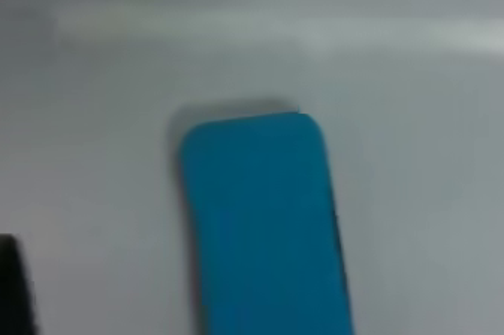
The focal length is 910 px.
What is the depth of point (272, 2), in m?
0.34
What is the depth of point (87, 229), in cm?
32.3
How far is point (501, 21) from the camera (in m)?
0.34
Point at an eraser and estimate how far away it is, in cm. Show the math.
Location: (268, 277)
Endpoints: (190, 284), (343, 262)
Size in pixels = √((343 − 190)² + (284 − 262)²) = 155 px
True size ≈ 5.5 cm
Distance from the camera = focal length × true size / size in pixels = 910 × 5.5 / 155 = 32.3 cm
